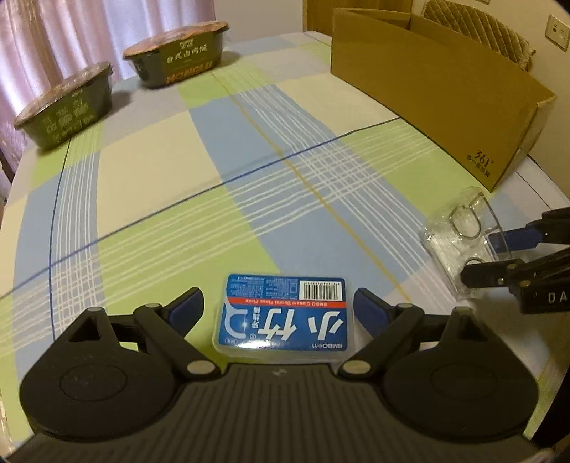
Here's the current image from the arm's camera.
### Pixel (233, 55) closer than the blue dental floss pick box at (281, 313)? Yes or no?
no

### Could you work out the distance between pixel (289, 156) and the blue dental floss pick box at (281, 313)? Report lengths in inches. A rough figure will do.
It's about 7 inches.

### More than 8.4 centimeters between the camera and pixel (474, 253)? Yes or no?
yes

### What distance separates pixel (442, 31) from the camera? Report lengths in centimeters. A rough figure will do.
The depth is 33 centimeters.

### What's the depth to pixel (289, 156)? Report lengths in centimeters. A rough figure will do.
28 centimeters or so.

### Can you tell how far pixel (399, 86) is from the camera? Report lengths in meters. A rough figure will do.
That's 0.30 meters.

